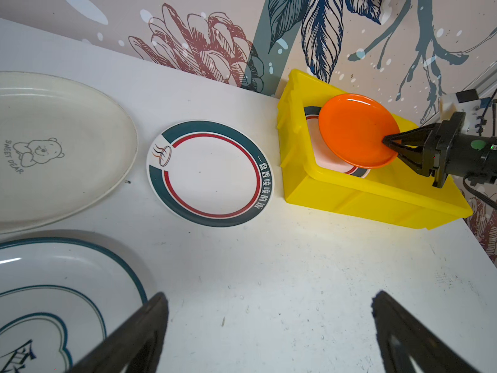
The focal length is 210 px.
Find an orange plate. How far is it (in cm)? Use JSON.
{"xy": [356, 122], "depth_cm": 40.2}
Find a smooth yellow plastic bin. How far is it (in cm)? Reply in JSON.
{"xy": [396, 197], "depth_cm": 32.3}
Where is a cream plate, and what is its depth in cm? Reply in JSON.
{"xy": [54, 135], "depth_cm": 25.2}
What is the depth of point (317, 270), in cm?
30.5
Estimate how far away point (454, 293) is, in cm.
40.0
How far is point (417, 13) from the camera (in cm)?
44.7
